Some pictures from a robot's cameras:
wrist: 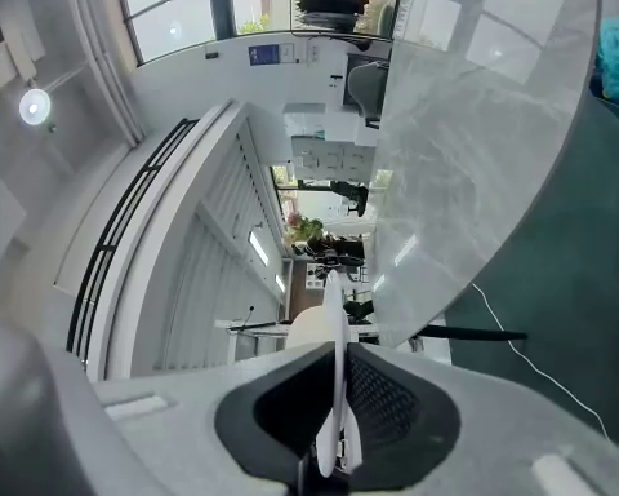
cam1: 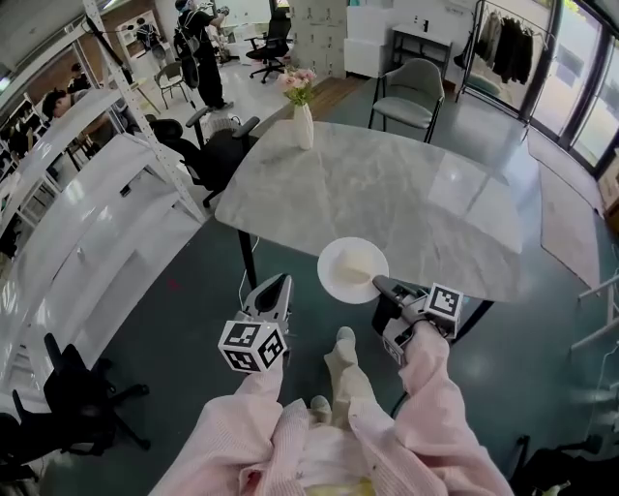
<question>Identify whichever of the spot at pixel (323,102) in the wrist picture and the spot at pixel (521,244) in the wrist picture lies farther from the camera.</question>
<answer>The spot at pixel (323,102) in the wrist picture.</answer>
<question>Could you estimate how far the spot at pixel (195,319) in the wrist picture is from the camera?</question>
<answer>Roughly 8.1 feet.</answer>
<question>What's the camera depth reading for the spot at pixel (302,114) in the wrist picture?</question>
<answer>That's 9.0 feet.</answer>
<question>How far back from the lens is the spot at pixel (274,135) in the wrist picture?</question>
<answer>Approximately 11.3 feet.</answer>
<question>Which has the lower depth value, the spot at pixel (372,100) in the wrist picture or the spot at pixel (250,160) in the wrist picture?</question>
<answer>Going with the spot at pixel (372,100) in the wrist picture.</answer>
